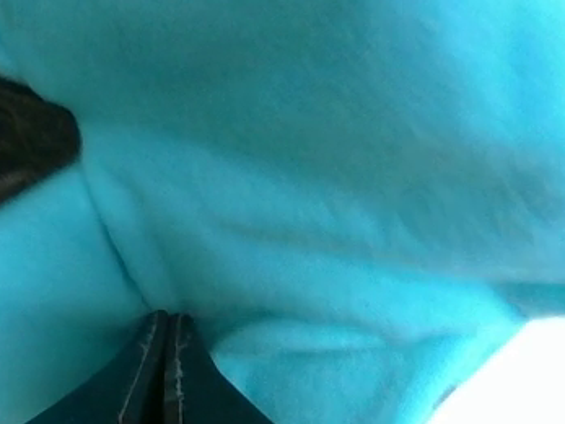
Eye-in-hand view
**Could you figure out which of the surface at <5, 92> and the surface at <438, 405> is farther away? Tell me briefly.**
That's the surface at <438, 405>.

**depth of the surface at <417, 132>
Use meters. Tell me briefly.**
Somewhere near 0.120 m.

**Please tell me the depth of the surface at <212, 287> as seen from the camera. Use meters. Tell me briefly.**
About 0.131 m from the camera.

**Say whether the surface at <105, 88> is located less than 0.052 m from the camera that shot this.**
No.

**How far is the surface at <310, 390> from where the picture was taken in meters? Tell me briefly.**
0.140 m, roughly.

